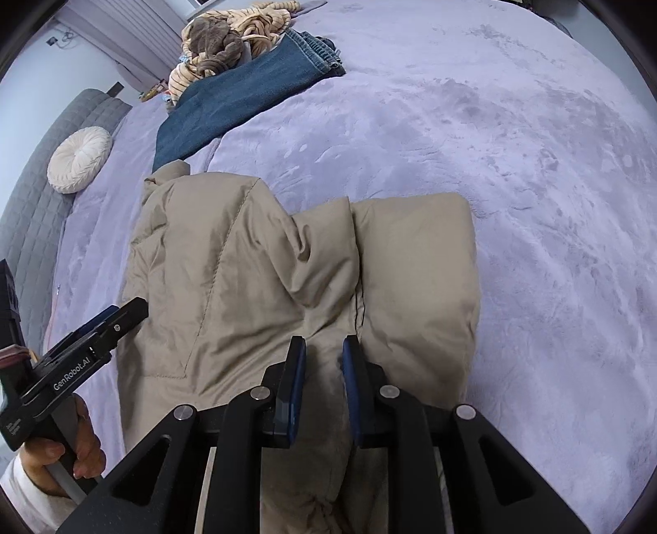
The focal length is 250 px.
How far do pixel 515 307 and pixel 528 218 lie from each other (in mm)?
88

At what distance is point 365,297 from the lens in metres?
0.128

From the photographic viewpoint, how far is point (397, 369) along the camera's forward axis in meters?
0.101

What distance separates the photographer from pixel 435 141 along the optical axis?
0.227m

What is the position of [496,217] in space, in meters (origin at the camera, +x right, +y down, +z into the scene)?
(0.141, -0.043, 0.178)

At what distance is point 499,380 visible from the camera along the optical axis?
12.9cm

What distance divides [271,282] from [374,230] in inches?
2.29

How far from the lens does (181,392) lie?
12.0 cm

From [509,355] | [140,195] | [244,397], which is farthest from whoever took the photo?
[140,195]

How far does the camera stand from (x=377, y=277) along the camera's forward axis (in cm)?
12.1

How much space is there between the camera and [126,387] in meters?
0.133

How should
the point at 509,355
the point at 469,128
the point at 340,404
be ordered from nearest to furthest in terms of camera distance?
the point at 340,404 → the point at 509,355 → the point at 469,128

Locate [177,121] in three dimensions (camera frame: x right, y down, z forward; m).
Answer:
(-0.347, -0.347, 0.447)

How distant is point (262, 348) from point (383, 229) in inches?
3.40

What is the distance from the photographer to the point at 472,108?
222 millimetres

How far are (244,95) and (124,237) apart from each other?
0.375 meters

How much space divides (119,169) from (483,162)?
0.898m

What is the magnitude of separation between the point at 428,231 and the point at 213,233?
0.113 meters

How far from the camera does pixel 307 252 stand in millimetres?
120

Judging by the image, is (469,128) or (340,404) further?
(469,128)

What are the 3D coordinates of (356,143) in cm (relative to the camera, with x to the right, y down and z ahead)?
(3.2, -14.1, 26.5)

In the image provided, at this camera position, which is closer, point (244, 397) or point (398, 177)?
point (244, 397)

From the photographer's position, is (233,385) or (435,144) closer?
(233,385)
